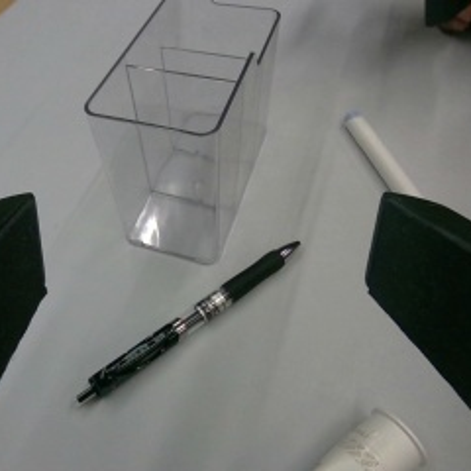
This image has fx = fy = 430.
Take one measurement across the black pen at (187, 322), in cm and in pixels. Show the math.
Actual size ≈ 14.3 cm
Opposite edges: (77, 399), (295, 248)
Size in the image = sqrt((295 - 77)^2 + (399 - 248)^2) = 265 px
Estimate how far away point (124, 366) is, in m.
0.212
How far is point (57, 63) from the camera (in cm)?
38.9
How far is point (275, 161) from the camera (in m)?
0.295
